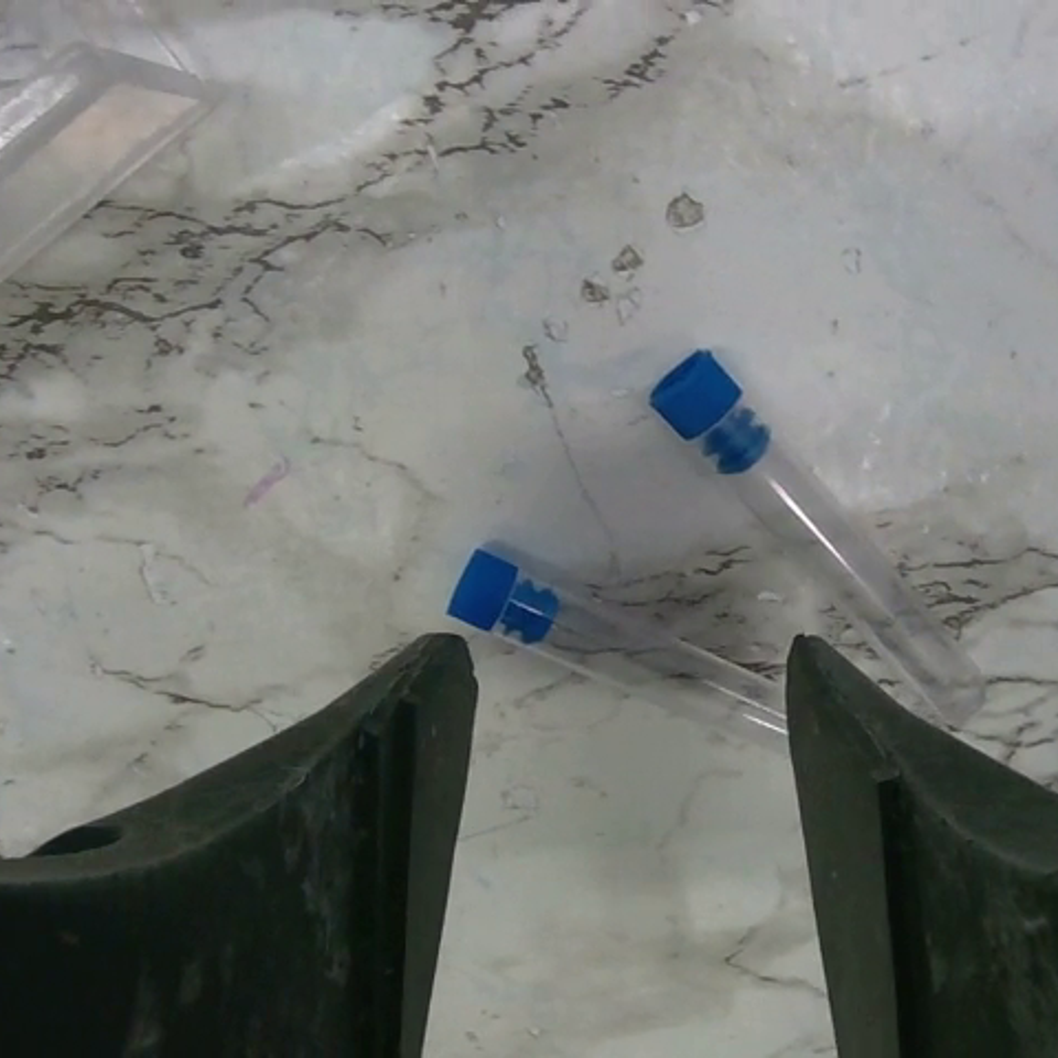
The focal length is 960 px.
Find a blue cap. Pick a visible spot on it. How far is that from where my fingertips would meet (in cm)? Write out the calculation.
Where the fingertips would meet: pixel (625, 656), depth ≈ 14.9 cm
Blue cap: pixel (697, 395), depth ≈ 15.5 cm
Forward = object depth − fingertip depth = 15.5 − 14.9 = 0.6 cm
Right of the fingertips ≈ 1.1 cm
Down from the fingertips ≈ -4.1 cm
Straight-line distance = √(forward² + right² + down²) = √(0.6² + 1.1² + (-4.1)²) = 4.3 cm
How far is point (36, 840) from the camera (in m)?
0.184
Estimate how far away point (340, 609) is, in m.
0.172
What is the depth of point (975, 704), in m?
0.186
